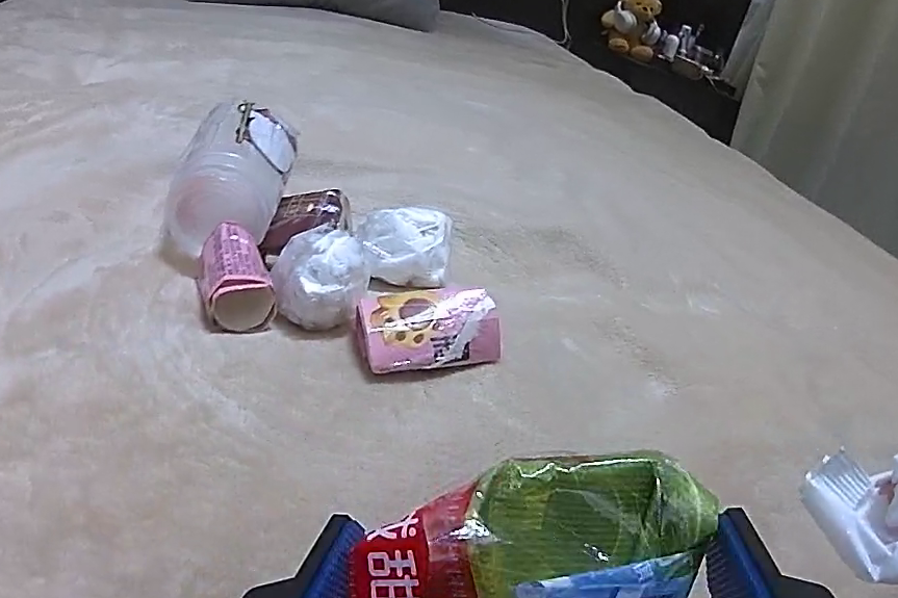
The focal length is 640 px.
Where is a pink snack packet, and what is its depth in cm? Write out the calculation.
Location: (413, 327)
Endpoints: (360, 334), (498, 322)
Apparent span = √((498 - 360)² + (334 - 322)²) = 139 px
Actual span ≈ 6.4 cm
Distance = focal length · actual span / apparent span = 640 · 6.4 / 139 = 29.5 cm
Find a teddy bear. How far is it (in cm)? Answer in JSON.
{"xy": [633, 22], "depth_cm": 196.2}
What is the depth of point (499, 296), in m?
0.368
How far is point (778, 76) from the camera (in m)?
1.917
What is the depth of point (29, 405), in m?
0.186
